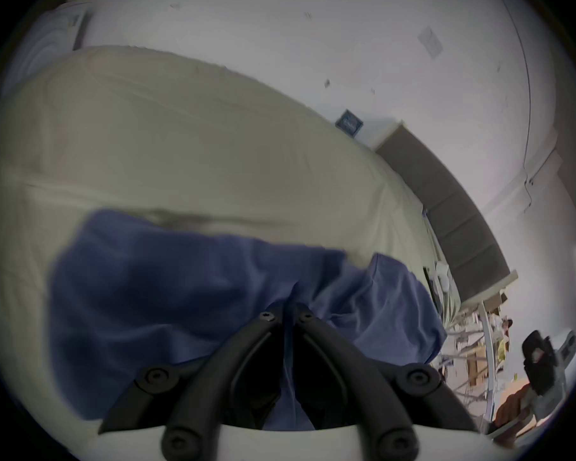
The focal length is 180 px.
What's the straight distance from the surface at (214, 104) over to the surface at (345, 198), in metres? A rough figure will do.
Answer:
0.34 m.
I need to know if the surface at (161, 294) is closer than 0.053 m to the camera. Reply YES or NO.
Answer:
NO.
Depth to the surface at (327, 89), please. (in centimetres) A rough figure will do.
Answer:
82 cm.
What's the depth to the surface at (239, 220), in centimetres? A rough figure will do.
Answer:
18 cm.
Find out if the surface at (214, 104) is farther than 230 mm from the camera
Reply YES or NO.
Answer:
YES.
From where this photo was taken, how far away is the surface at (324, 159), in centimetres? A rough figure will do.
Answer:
41 cm.
